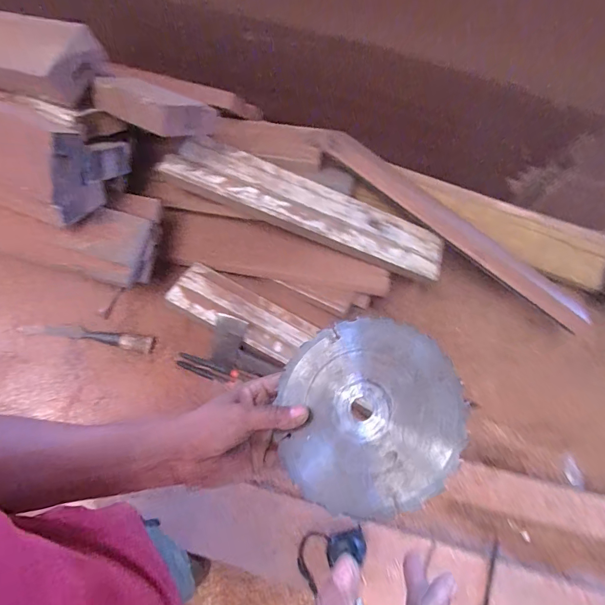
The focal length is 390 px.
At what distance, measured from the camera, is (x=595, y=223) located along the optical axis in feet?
4.390

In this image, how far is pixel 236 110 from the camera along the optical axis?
3.605 feet

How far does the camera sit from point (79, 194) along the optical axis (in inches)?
28.18

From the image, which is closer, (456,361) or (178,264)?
(178,264)

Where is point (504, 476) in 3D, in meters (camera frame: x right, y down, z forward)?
(0.424, 0.364, 0.821)

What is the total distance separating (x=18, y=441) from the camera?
1.121ft

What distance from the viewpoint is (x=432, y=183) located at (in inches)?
43.72

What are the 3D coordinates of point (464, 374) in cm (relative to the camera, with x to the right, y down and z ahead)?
(44.2, 19.6, 107.1)

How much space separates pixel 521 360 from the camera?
106.2 centimetres

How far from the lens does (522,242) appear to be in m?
1.098

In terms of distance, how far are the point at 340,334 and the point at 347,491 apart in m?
0.137

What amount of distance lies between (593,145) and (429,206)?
0.600 metres

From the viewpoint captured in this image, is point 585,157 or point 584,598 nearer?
point 584,598

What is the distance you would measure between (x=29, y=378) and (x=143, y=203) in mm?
425

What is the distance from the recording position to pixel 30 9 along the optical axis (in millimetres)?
667

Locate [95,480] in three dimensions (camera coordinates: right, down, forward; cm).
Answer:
(-18.3, 15.7, 34.5)

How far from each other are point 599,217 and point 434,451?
1.421 meters

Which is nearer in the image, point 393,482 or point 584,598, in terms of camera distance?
point 393,482

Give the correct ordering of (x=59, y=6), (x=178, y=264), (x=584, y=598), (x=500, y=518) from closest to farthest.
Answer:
(x=59, y=6), (x=584, y=598), (x=500, y=518), (x=178, y=264)

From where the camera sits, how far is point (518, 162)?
131.4 cm

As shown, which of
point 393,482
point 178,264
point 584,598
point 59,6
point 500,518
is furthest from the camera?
point 178,264

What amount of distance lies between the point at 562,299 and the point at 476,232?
30.0 cm

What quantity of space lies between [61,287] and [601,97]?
1510 mm
